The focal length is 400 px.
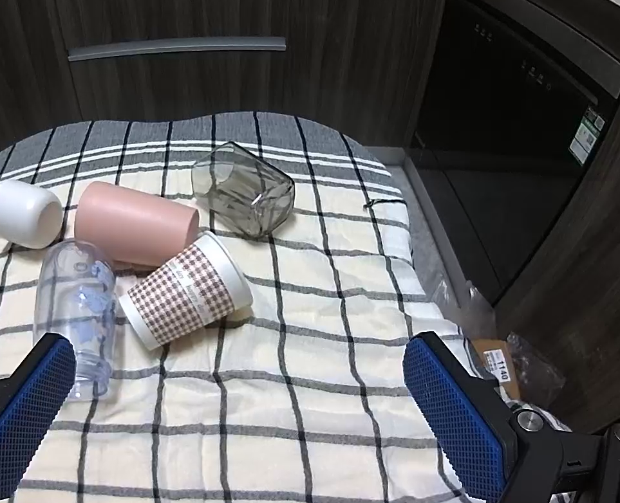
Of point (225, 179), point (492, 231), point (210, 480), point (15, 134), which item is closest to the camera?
point (210, 480)

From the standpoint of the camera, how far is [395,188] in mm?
481

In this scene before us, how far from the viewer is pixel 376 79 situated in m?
1.024

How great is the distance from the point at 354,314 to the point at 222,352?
0.400 feet

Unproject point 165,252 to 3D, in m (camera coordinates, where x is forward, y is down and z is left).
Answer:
(0.328, 0.002, 0.124)

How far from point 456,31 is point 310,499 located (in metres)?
0.968

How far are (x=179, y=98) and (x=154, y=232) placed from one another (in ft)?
2.641

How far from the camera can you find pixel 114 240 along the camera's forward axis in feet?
1.044

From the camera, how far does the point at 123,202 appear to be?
1.056 ft

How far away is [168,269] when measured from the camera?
0.970ft

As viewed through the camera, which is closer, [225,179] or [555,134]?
[225,179]

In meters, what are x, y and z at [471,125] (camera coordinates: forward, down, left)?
(0.830, -0.277, -0.382)

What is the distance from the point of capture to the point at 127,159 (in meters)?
0.461

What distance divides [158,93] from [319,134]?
25.95 inches

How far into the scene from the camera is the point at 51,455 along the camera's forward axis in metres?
0.228

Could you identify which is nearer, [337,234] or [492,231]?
[337,234]

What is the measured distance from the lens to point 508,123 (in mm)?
687

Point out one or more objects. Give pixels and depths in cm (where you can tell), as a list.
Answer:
- checked cloth (234,457): 26.2 cm
- pink cup (135,231): 32.0 cm
- grey glass tumbler (243,190)
- white cup (26,212): 31.2 cm
- checked paper cup (185,299): 28.6 cm
